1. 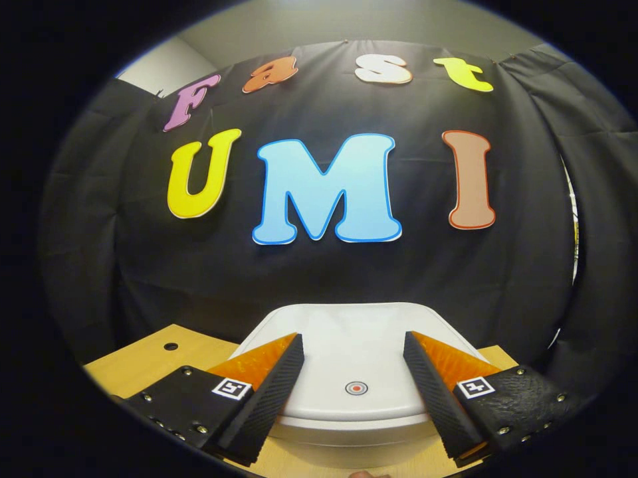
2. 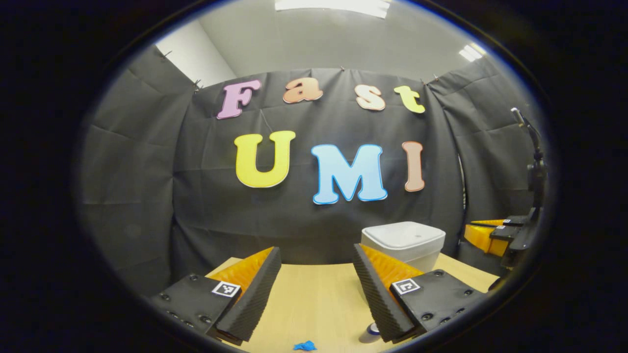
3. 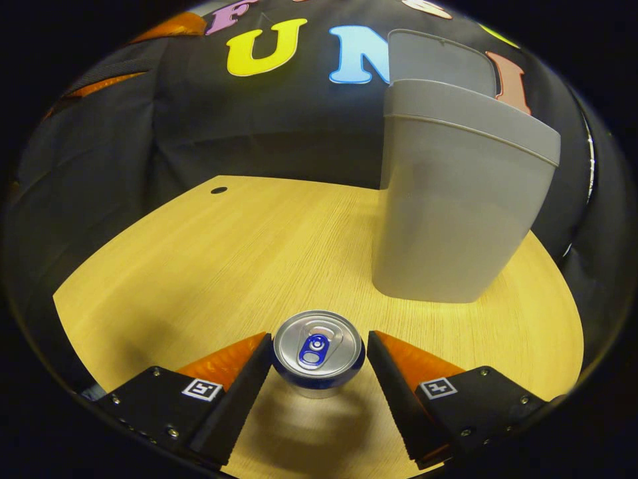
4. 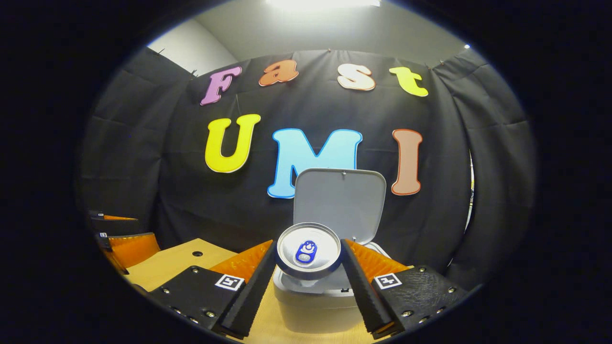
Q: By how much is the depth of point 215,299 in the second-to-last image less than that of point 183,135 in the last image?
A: 396 millimetres
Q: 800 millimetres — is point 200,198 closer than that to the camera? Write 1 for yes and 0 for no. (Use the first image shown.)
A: 1
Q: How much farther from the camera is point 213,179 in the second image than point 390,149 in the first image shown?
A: 269 millimetres
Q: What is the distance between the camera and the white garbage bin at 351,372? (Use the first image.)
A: 124 millimetres
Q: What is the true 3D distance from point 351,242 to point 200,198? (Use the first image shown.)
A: 459 millimetres
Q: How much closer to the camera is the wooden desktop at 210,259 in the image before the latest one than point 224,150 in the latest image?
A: 298 millimetres
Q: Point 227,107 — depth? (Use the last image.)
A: 635 millimetres
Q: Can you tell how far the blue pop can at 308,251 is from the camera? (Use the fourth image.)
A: 126 millimetres
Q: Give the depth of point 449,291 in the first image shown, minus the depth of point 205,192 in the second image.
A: -266 millimetres
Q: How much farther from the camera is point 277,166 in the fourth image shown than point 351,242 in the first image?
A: 97 millimetres
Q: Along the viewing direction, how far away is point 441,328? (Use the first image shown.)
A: 174 millimetres
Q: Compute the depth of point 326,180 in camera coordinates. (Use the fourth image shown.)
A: 285 millimetres
